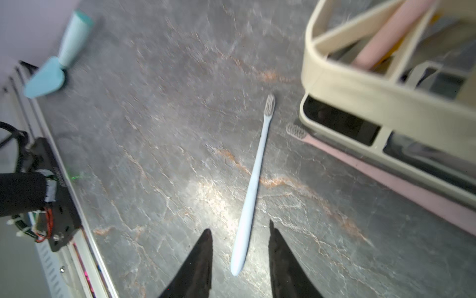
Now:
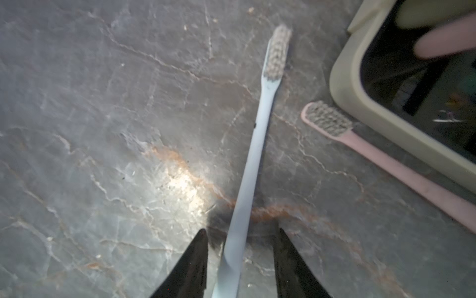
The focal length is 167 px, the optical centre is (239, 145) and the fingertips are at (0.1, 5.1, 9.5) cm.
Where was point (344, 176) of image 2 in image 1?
[313, 161]
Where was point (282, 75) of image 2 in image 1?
[273, 114]
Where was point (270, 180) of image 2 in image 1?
[274, 164]
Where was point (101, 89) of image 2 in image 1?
[199, 126]
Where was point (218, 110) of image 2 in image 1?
[248, 131]
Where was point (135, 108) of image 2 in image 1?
[212, 133]
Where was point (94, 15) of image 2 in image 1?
[200, 97]
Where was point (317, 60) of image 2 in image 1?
[293, 105]
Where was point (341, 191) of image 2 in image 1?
[312, 169]
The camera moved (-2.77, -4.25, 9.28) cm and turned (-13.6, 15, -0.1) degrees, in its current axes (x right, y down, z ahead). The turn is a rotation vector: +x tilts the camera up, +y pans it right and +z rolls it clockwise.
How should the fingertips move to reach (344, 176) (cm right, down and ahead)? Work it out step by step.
Match in image 1: (313, 161)
Lens distortion: small
With the camera's turn undone = (313, 161) rotated by (13.6, -15, 0.1) degrees = (265, 121)
Parallax in x = 265 − 344 = -79 px
Pixels from centre = 265 − 239 = 26 px
Depth = (focal length × move right − pixels from centre × move ahead) ÷ parallax = (167 × (-2.77) − 26 × 9.28) ÷ (-79) = (-462.59 − 241.28) ÷ (-79) = -703.87 ÷ (-79) = 8.9 cm
Right of the camera = (x − centre x) × depth ÷ focal length = (344 − 239) × 8.9 ÷ 167 = 5.6 cm
Down from the camera = (y − centre y) × depth ÷ focal length = (176 − 145) × 8.9 ÷ 167 = 1.7 cm
From the fingertips = (right, down, depth) − fingertips = (5.6, 1.7, 8.9) − (0.1, 5.1, 9.5) = (5.5, -3.4, -0.6) cm
Would the fingertips close on that exact spot? no
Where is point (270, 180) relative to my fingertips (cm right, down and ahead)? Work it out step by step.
Match in image 1: (274, 164)
Lens distortion: small
With the camera's turn undone = (274, 164) rotated by (13.6, -15, 0.1) degrees = (230, 124)
Parallax in y = 124 − 180 = -56 px
Pixels from centre = 124 − 145 = -21 px
Depth = (focal length × move down − pixels from centre × move ahead) ÷ parallax = (167 × (-4.25) − (-21) × 9.28) ÷ (-56) = (-709.75 − (-194.88)) ÷ (-56) = -514.87 ÷ (-56) = 9.2 cm
Right of the camera = (x − centre x) × depth ÷ focal length = (270 − 239) × 9.2 ÷ 167 = 1.7 cm
Down from the camera = (y − centre y) × depth ÷ focal length = (180 − 145) × 9.2 ÷ 167 = 1.9 cm
From the fingertips = (right, down, depth) − fingertips = (1.7, 1.9, 9.2) − (0.1, 5.1, 9.5) = (1.6, -3.2, -0.3) cm
Would the fingertips close on that exact spot? no
